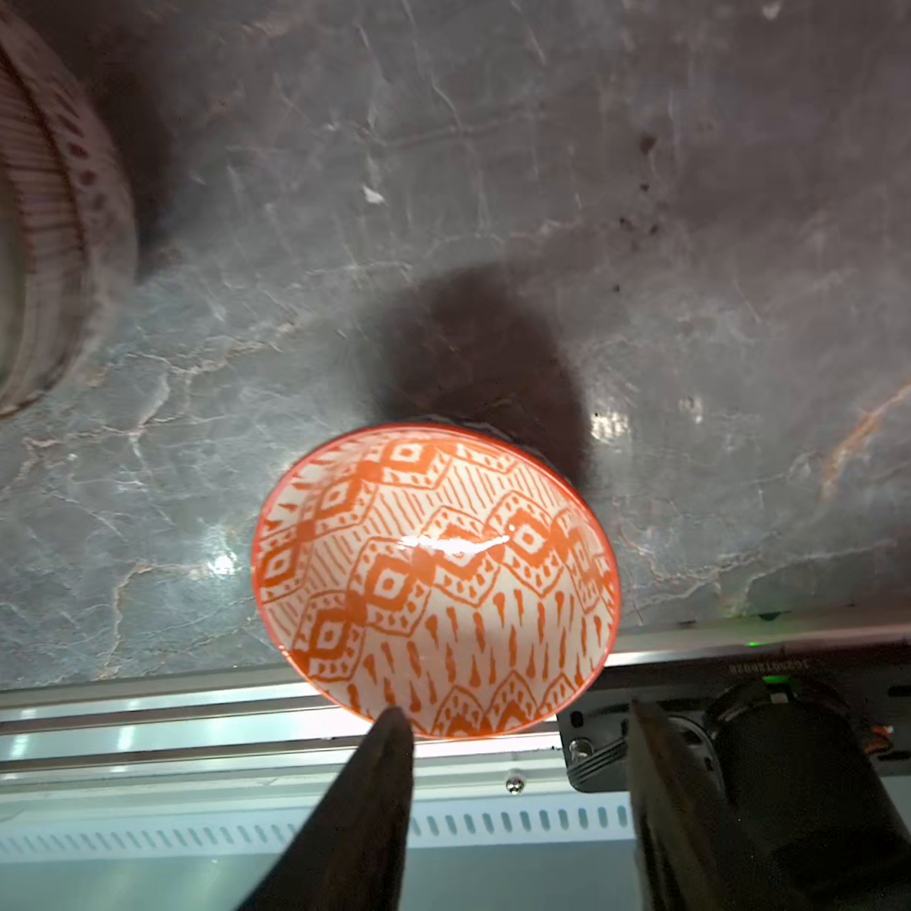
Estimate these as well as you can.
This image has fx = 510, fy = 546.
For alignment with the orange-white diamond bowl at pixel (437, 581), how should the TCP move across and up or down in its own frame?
The gripper should go 0.033 m left and 0.056 m down.
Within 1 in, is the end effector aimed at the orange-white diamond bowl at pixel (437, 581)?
no
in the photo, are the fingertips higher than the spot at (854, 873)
Yes.
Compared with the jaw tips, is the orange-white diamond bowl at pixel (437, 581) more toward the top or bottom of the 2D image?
The orange-white diamond bowl at pixel (437, 581) is nearer the top of the 2D image than the jaw tips.
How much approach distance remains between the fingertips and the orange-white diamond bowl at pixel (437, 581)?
Estimated 0.106 m.
